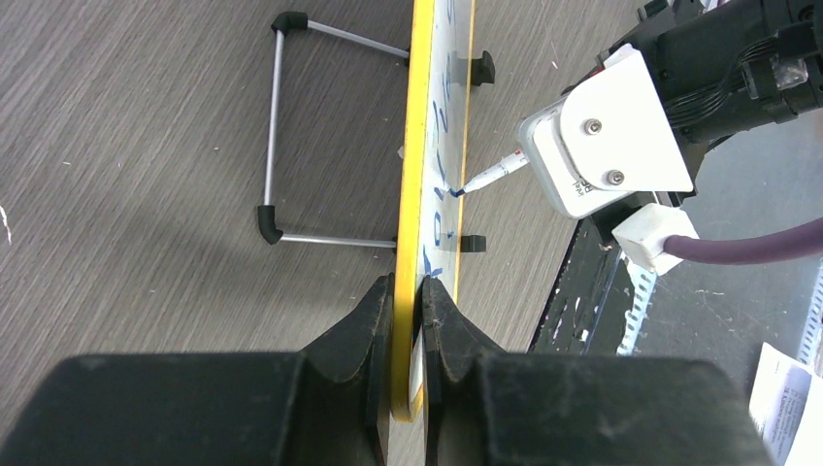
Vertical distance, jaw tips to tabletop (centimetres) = 16
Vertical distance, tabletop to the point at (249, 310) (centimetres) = 0
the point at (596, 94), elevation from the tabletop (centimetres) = 20
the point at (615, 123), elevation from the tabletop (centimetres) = 20
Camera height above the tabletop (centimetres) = 30
